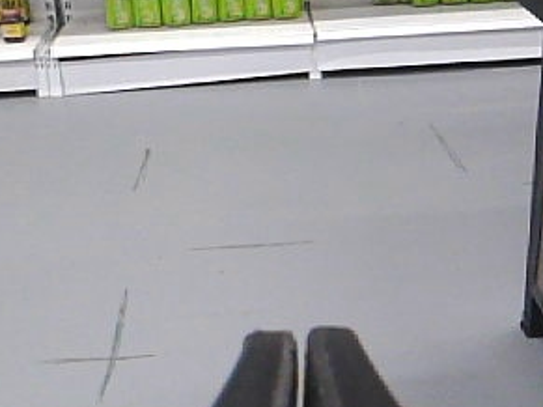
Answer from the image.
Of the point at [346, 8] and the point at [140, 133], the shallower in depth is the point at [140, 133].
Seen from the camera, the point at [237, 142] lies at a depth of 2.68 m.
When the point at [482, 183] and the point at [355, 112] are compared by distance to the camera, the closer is the point at [482, 183].
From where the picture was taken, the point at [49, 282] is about 2.01 m away.
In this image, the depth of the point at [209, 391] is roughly 1.64 m.
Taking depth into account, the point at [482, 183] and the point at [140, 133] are 1.04 m apart.
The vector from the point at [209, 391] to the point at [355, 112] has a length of 1.40 m.
